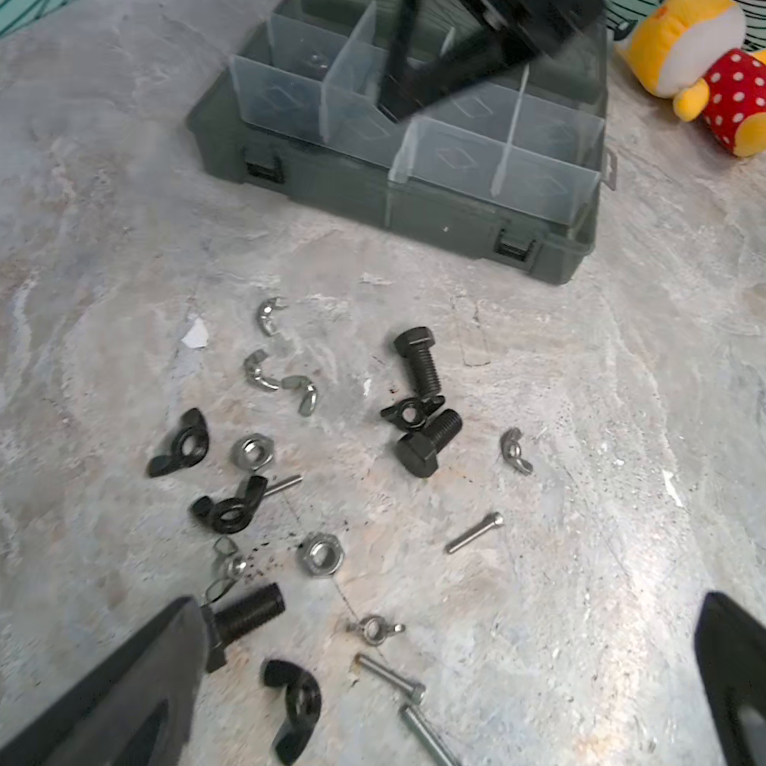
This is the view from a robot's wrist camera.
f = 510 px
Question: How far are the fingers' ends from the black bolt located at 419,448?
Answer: The black bolt located at 419,448 is 19.9 centimeters away.

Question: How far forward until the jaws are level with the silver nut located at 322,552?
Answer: 12.9 centimeters along the approach axis.

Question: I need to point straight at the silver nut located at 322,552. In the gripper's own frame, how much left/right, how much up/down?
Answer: To line the gripper up with the silver nut located at 322,552 in its own frame, it should move 6.9 centimeters to the left and 13.9 centimeters down.

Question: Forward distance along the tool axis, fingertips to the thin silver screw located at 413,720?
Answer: About 7.3 centimeters along the axis.

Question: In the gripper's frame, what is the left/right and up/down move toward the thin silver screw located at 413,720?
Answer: It's 1.8 centimeters to the left and 17.9 centimeters down in the gripper's frame.

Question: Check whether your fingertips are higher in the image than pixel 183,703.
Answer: Yes.

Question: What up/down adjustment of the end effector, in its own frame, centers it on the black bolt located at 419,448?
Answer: The gripper's vertical error to the black bolt located at 419,448, expressed in its own frame, is 10.6 centimeters down.

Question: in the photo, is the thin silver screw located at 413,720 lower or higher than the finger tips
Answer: In the photo, the thin silver screw located at 413,720 appears lower than the finger tips.

